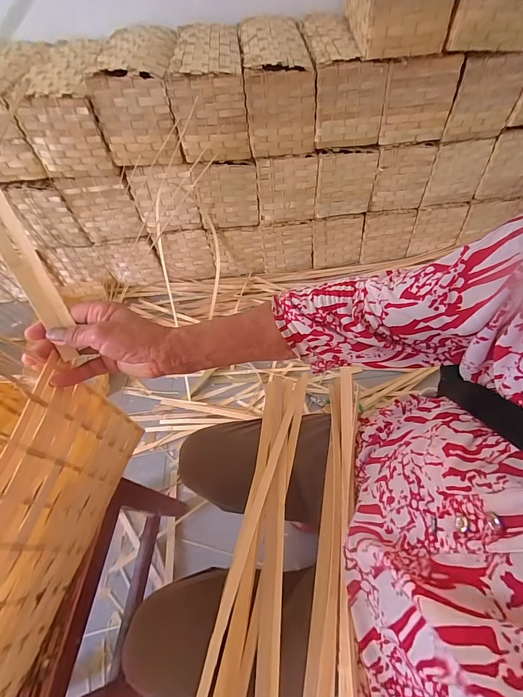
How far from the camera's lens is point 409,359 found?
0.349 meters

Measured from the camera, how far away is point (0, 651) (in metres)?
0.368

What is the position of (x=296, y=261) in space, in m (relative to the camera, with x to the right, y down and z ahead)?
(0.134, -0.327, 1.205)

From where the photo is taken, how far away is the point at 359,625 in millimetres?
352

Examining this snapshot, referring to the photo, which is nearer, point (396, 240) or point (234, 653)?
point (234, 653)

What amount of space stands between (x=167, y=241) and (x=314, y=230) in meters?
0.512

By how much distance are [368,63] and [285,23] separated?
0.395 meters

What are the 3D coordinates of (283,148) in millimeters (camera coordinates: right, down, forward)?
(65, -568, 897)

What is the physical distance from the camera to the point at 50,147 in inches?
35.89

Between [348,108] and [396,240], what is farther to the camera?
[396,240]

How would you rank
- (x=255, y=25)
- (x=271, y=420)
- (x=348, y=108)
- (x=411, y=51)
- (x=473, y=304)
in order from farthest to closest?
(x=255, y=25) > (x=348, y=108) > (x=411, y=51) > (x=271, y=420) > (x=473, y=304)

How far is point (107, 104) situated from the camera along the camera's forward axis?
2.766 feet

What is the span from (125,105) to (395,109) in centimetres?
69.5

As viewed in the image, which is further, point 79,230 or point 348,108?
point 79,230

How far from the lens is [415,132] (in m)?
0.842

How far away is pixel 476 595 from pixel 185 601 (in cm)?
35.0

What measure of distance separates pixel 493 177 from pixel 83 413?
1.249m

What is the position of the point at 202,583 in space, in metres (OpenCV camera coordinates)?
(-0.069, 0.290, 0.448)

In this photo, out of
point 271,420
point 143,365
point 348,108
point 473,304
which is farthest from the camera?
point 348,108

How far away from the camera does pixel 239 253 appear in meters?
1.200

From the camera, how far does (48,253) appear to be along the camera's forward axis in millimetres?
1189

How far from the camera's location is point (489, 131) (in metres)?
0.830

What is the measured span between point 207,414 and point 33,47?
125.5 cm
